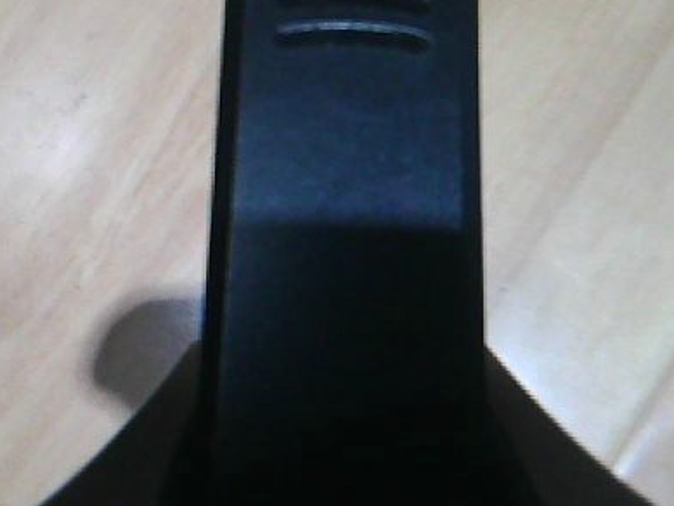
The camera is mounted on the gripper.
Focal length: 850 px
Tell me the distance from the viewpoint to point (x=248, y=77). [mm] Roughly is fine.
About 100 mm.
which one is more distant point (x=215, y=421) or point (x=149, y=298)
Point (x=149, y=298).
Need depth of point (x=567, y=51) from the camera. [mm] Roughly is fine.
About 256 mm.
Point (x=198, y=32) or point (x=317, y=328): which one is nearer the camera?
Point (x=317, y=328).
